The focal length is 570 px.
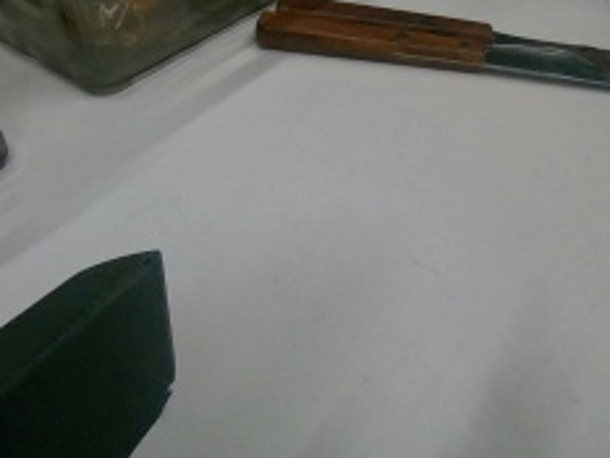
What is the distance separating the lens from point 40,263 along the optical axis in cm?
17.1

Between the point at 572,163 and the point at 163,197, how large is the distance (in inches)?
5.85

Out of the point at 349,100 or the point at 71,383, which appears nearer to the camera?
the point at 71,383

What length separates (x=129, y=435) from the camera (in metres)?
0.08

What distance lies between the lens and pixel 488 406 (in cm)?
14.3

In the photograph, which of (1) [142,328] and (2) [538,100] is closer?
(1) [142,328]

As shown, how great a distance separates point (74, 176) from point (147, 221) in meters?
0.03

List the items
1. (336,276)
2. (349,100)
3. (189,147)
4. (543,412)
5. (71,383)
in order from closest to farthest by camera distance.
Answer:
(71,383) < (543,412) < (336,276) < (189,147) < (349,100)

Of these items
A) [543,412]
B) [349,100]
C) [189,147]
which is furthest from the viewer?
[349,100]

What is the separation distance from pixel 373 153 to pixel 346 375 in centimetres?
8.9

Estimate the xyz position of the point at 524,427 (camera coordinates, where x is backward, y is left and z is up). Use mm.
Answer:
(-139, -56, -51)

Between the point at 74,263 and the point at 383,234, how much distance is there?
9.0cm

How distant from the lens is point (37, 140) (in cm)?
20.6

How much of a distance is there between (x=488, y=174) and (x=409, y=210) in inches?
1.46

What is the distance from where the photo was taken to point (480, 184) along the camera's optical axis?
0.649 ft

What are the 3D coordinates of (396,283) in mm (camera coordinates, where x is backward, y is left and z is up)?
(-168, -28, -16)

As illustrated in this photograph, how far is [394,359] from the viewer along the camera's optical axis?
152 mm

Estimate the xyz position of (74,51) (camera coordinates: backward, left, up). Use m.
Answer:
(-0.210, 0.078, 0.061)

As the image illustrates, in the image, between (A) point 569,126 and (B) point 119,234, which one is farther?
(A) point 569,126

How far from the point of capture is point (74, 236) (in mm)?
178

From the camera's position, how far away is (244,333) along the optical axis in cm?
15.7

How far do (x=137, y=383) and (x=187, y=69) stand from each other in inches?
7.09

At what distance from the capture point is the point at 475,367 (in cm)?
15.0
